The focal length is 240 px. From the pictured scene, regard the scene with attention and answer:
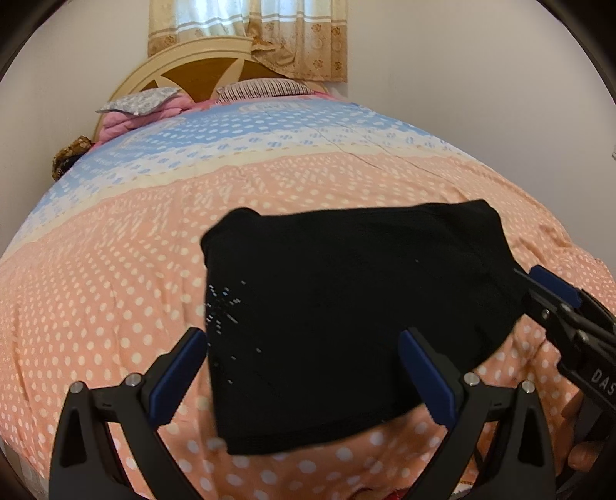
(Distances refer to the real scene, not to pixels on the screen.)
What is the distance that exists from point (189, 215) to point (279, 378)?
23.4 centimetres

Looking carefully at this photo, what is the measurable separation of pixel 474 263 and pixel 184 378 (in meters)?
0.223

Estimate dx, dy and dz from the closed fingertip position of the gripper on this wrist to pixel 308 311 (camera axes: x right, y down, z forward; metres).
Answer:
(0.004, -0.006, 0.009)

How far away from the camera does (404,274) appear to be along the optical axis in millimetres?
157

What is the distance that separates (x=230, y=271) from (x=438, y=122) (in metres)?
1.820

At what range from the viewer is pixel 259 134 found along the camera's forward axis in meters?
0.521

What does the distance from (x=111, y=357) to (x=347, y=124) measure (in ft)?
2.503

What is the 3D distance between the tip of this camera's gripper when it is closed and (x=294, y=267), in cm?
4.2

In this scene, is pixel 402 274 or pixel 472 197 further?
pixel 472 197

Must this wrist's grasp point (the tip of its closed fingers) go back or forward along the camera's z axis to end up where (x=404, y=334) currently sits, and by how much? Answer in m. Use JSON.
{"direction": "back", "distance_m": 0.026}

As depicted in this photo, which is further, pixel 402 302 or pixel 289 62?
pixel 289 62

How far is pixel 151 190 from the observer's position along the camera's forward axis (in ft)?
1.125

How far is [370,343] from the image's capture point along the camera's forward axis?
128 millimetres

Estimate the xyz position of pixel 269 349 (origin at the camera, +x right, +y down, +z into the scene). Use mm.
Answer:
(-19, 50, 129)

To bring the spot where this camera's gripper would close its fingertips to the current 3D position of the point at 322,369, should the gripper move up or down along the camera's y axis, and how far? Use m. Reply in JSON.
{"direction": "down", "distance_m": 0.024}

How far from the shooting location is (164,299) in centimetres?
18.7

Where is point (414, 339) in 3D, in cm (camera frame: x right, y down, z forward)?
(5.2, 3.5, 9.6)

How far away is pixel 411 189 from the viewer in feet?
0.944

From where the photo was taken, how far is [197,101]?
4.178ft

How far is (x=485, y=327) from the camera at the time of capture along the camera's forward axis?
5.27 inches

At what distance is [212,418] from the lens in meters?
0.119

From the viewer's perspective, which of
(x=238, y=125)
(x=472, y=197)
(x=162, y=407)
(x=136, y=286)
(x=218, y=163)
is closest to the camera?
(x=162, y=407)

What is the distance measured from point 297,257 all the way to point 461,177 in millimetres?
420

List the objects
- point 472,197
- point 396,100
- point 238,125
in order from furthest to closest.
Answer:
point 396,100 > point 238,125 > point 472,197

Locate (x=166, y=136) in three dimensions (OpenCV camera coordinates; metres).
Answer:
(-0.460, -0.431, 0.625)

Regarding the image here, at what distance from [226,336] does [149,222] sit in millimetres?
244
